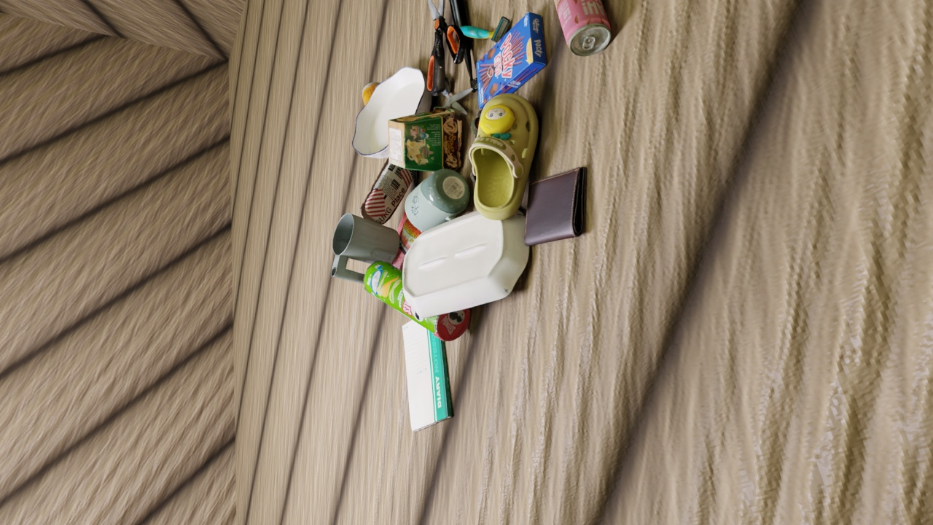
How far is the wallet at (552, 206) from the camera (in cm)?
92.5
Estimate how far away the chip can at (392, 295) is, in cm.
118.1
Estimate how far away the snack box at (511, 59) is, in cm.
104.4
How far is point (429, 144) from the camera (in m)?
1.139
